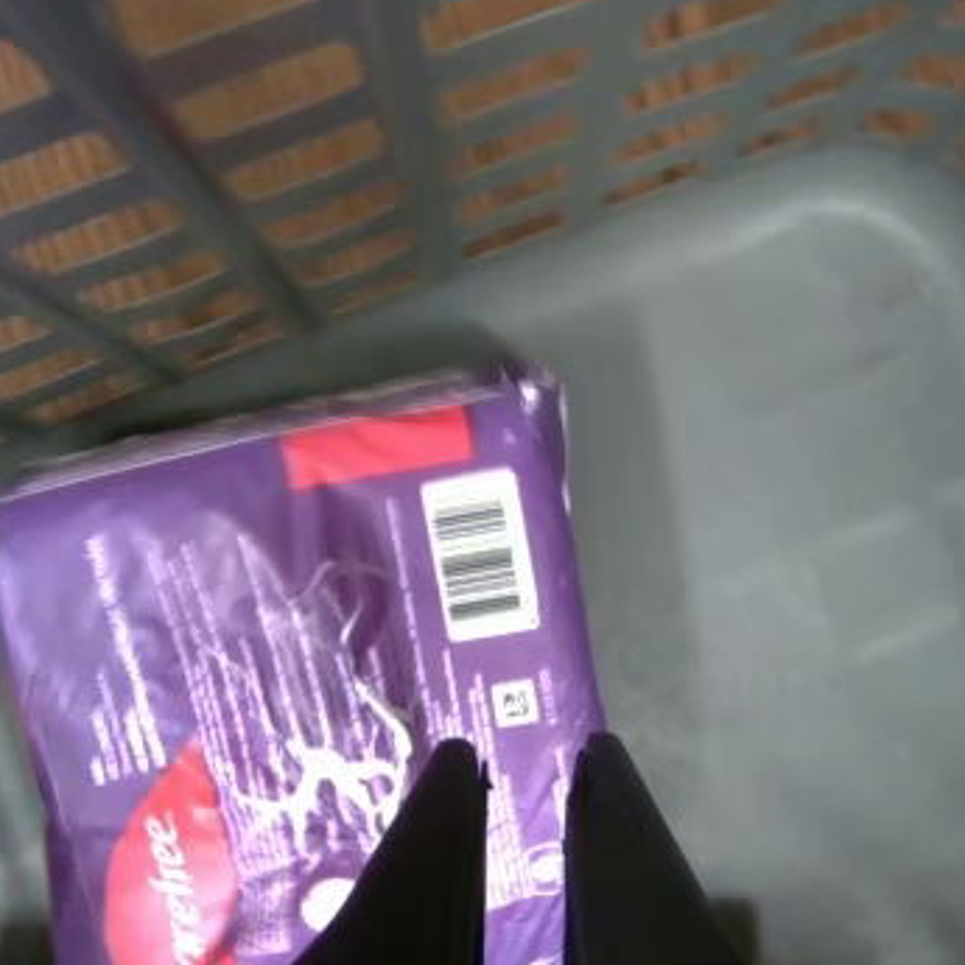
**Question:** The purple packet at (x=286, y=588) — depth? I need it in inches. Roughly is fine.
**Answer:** 7 in

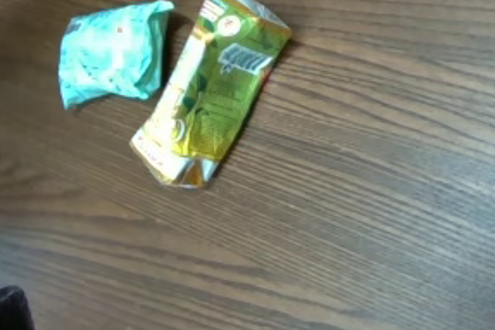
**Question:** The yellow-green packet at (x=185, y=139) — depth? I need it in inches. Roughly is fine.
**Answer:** 15 in

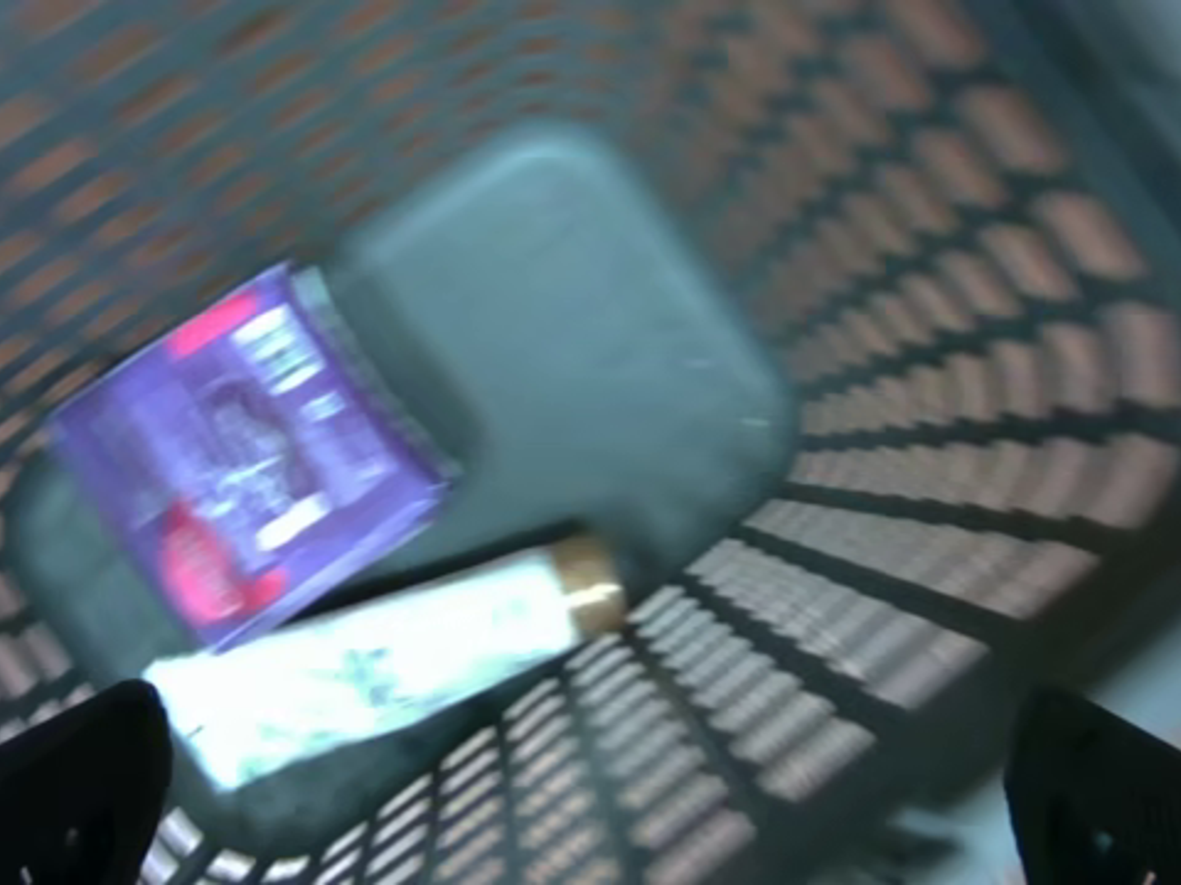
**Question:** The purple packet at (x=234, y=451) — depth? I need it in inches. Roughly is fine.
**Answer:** 13 in

